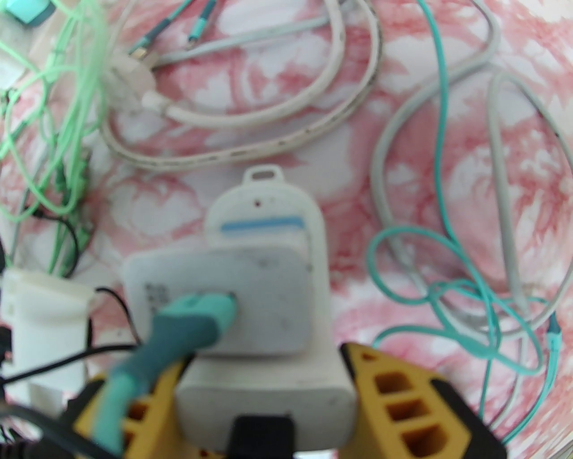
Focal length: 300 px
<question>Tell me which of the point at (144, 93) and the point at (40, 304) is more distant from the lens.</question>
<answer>Of the point at (144, 93) and the point at (40, 304), the more distant from the viewpoint is the point at (144, 93).</answer>
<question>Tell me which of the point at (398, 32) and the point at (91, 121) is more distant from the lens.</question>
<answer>Of the point at (398, 32) and the point at (91, 121), the more distant from the viewpoint is the point at (91, 121).</answer>
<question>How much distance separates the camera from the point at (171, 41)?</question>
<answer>The point at (171, 41) appears at a camera distance of 6.0 inches.</answer>
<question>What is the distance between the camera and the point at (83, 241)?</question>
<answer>From the viewpoint of this photo, the point at (83, 241) is 6.3 inches away.</answer>
